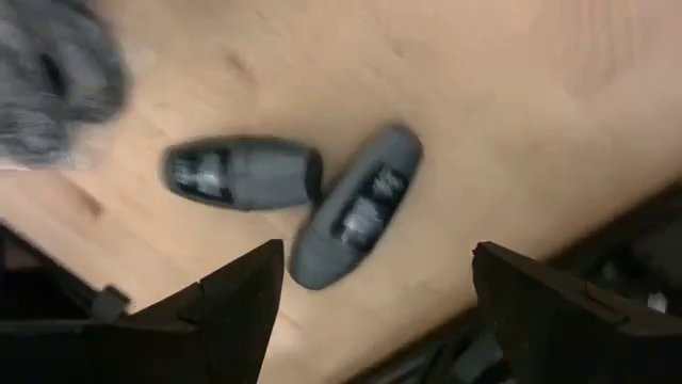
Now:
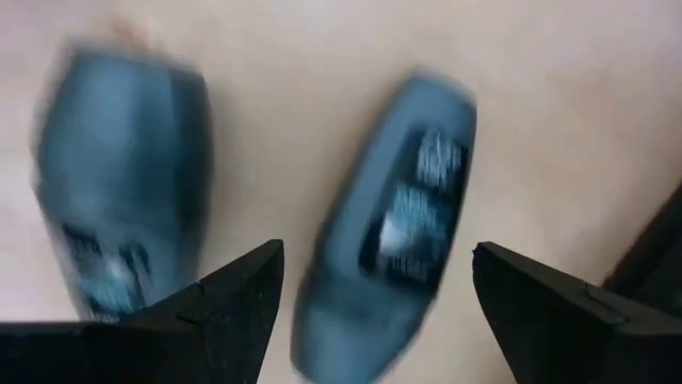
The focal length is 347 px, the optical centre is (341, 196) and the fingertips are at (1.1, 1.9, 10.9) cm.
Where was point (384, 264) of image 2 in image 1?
[343, 234]
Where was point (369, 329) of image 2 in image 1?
[328, 259]
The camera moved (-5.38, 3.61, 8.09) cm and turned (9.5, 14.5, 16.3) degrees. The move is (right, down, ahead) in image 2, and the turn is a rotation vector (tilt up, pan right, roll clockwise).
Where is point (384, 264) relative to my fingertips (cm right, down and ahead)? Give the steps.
In image 1: (343, 234)
Lens distortion: small
With the camera's turn undone = (343, 234) rotated by (-9.5, -14.5, -16.3) degrees = (273, 306)
Parallax in x = 273 - 384 = -111 px
Pixels from centre = 273 - 341 = -68 px
Depth = (focal length * move right - pixels from centre * move ahead) / parallax = (347 * (-5.38) - (-68) * 8.09) / (-111) = (-1866.86 - (-550.12)) / (-111) = -1316.74 / (-111) = 11.9 cm
Right of the camera = (x - centre x) * depth / focal length = (384 - 341) * 11.9 / 347 = 1.5 cm
Down from the camera = (y - centre y) * depth / focal length = (264 - 196) * 11.9 / 347 = 2.3 cm
Offset = (right, down, depth) - fingertips = (1.5, 2.3, 11.9) - (1.1, 1.9, 10.9) = (0.4, 0.4, 1.0) cm
Is that point where the fingertips would close? maybe
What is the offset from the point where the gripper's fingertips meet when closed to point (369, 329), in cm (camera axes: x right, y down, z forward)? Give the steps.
In image 1: (328, 259)
Lens distortion: small
With the camera's turn undone = (328, 259) rotated by (-9.5, -14.5, -16.3) degrees = (264, 338)
Parallax in x = 264 - 369 = -105 px
Pixels from centre = 264 - 341 = -77 px
Depth = (focal length * move right - pixels from centre * move ahead) / parallax = (347 * (-5.38) - (-77) * 8.09) / (-105) = (-1866.86 - (-622.93)) / (-105) = -1243.93 / (-105) = 11.8 cm
Right of the camera = (x - centre x) * depth / focal length = (369 - 341) * 11.8 / 347 = 1.0 cm
Down from the camera = (y - centre y) * depth / focal length = (329 - 196) * 11.8 / 347 = 4.5 cm
Offset = (right, down, depth) - fingertips = (1.0, 4.5, 11.8) - (1.1, 1.9, 10.9) = (-0.1, 2.6, 0.9) cm
Is that point where the fingertips would close? no
